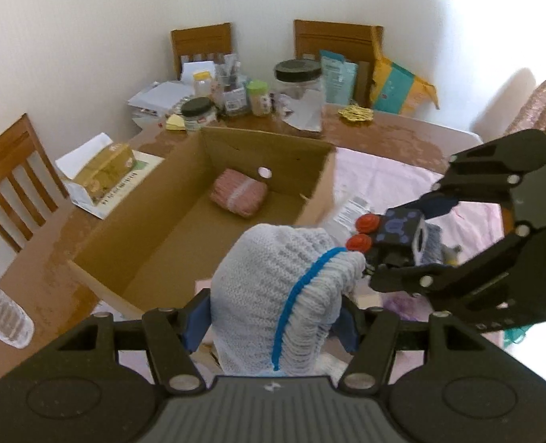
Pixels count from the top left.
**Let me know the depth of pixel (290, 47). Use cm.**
116.7 cm

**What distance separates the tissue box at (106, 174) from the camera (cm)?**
48.8 cm

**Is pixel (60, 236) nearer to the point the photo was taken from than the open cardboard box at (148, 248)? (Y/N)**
N

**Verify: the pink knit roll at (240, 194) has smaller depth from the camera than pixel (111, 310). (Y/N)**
N

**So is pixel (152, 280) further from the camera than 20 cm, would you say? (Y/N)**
Y

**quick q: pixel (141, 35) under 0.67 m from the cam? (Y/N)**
N

